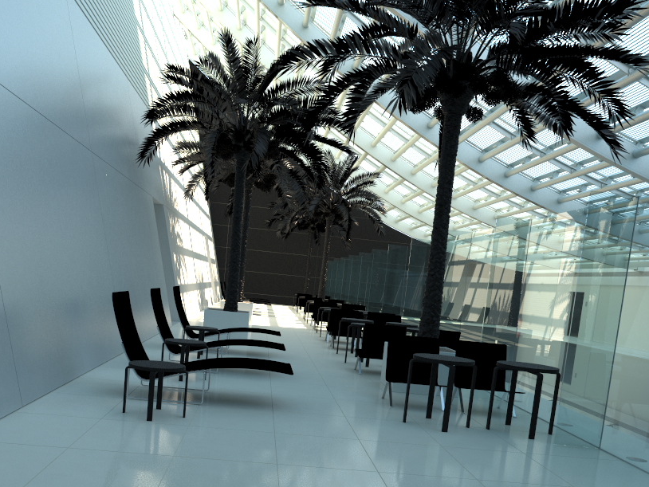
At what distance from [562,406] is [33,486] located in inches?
210

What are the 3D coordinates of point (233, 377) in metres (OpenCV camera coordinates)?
(-1.31, 1.91, 9.82)

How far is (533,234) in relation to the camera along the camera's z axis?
396 inches

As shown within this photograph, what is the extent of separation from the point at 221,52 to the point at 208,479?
31660mm

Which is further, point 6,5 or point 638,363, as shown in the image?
point 6,5

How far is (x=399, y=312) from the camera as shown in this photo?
18584 millimetres

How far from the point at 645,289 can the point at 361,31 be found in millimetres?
6416

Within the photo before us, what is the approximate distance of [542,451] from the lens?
6814mm

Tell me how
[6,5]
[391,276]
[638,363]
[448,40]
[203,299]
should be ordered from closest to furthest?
[638,363], [6,5], [448,40], [391,276], [203,299]

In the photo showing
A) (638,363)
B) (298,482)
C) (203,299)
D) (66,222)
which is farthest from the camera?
(203,299)

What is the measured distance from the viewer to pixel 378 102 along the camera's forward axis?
886 inches

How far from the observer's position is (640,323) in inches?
272

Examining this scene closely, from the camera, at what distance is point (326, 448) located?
6.03 m

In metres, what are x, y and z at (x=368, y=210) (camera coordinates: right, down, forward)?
(1.83, -1.33, 29.81)

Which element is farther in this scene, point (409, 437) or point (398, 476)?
point (409, 437)

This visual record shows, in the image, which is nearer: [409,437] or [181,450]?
[181,450]

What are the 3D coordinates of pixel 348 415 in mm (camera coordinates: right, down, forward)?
(282, 1944, 7727)

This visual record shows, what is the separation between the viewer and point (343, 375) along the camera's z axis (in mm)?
11315

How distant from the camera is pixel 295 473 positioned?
5116 mm

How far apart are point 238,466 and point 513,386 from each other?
4.19 meters

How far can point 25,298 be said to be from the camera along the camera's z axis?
7.16m

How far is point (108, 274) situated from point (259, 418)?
518 centimetres

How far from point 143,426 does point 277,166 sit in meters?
13.0
